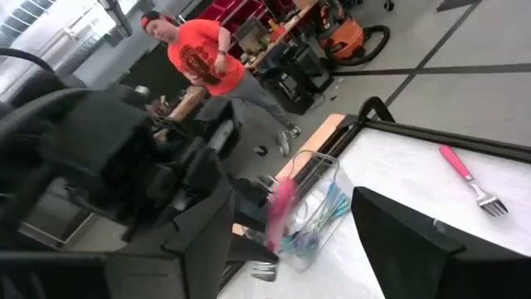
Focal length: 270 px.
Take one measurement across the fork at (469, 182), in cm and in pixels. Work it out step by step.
Physical span ≈ 15.7 cm
Opposite edges: (439, 150), (500, 214)
Apparent span = √((500 - 439)² + (214 - 150)²) = 88 px
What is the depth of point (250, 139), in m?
3.632
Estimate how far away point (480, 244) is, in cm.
6.1
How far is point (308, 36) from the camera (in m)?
3.140
